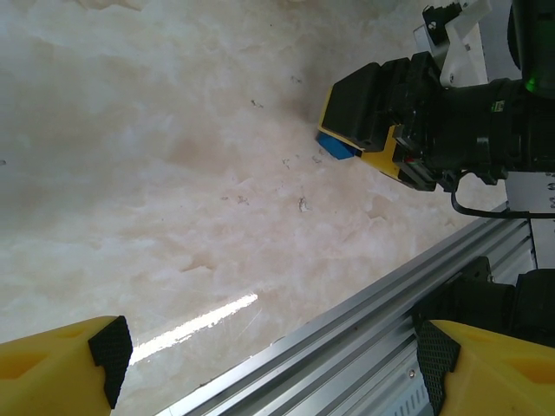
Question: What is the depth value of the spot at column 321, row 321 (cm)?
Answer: approx. 31.5 cm

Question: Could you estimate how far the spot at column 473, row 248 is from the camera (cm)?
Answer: approx. 50.3 cm

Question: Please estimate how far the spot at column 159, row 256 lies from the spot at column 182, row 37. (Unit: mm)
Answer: approx. 159 mm

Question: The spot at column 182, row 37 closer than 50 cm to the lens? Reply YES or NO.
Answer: YES

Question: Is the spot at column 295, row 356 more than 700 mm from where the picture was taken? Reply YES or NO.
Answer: NO

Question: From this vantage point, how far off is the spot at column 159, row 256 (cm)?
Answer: approx. 23.0 cm

